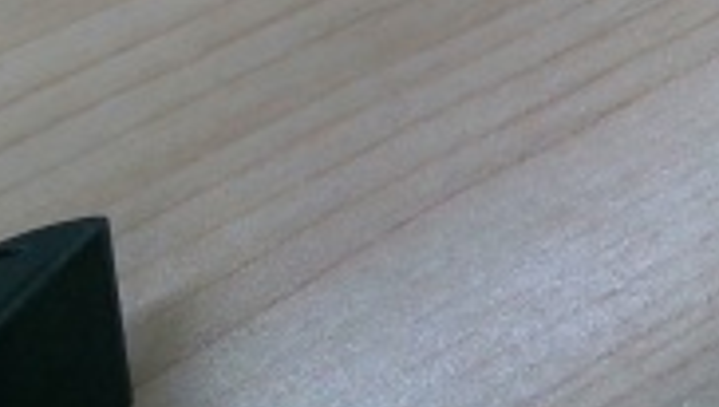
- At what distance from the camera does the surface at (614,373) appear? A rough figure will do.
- Somewhere near 101 millimetres.
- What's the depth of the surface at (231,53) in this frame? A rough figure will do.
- Somewhere near 129 millimetres.
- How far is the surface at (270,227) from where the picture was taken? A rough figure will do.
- Maybe 114 millimetres.
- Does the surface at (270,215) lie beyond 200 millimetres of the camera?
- no
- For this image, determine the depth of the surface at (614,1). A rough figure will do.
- Depth: 127 millimetres.
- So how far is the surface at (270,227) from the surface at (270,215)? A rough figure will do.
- About 2 millimetres.
